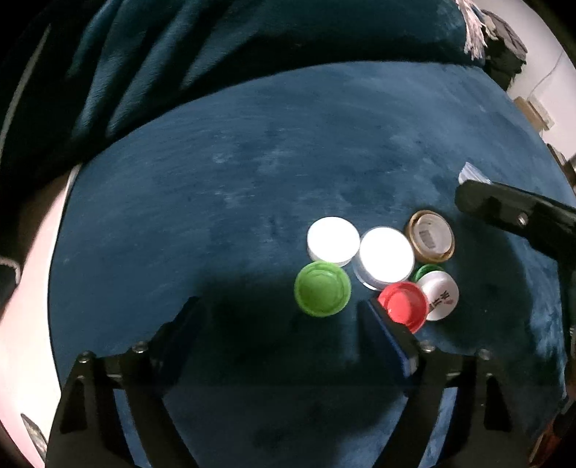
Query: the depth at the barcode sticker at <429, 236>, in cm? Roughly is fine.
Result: 13 centimetres, roughly.
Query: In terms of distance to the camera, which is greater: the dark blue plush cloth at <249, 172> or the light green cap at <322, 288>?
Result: Probably the dark blue plush cloth.
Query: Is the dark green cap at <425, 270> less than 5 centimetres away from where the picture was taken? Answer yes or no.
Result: No.
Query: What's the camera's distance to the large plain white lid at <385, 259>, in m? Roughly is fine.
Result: 0.12 metres.
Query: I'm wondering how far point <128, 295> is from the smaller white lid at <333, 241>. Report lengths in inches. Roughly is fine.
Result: I'd say 5 inches.
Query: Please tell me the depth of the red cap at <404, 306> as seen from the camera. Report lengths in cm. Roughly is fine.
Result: Roughly 10 centimetres.
